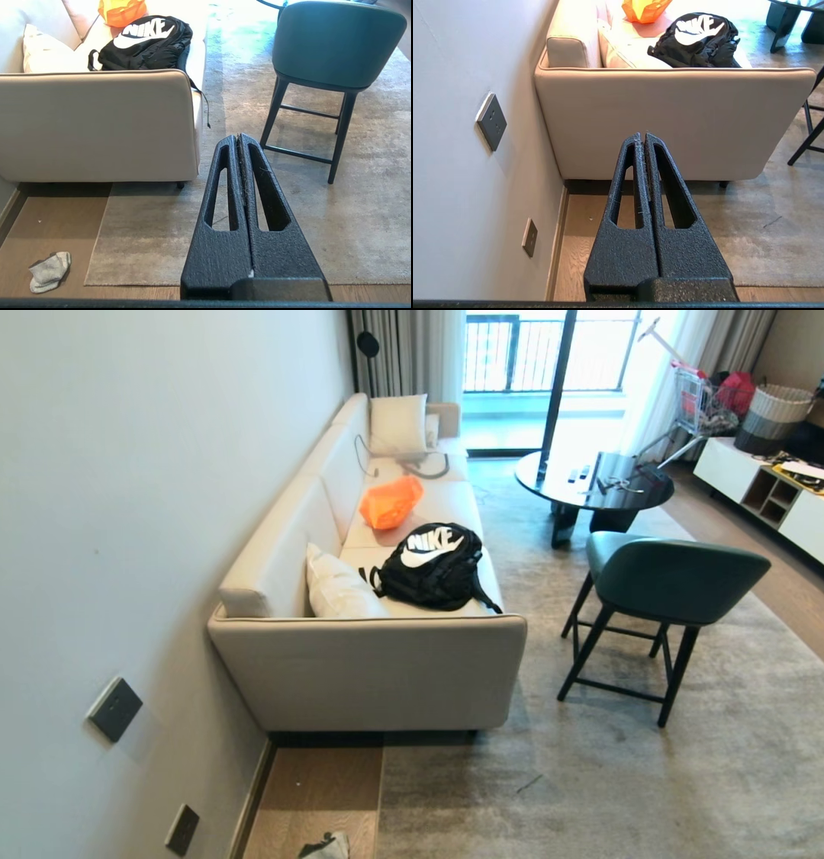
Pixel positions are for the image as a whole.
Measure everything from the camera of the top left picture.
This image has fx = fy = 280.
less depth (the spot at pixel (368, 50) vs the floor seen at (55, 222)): spot at pixel (368, 50)
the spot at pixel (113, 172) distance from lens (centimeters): 115.0
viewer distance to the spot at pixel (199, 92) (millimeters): 1143
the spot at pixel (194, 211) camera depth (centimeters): 123.0
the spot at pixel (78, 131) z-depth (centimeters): 97.6
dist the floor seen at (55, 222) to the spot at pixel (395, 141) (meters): 1.756
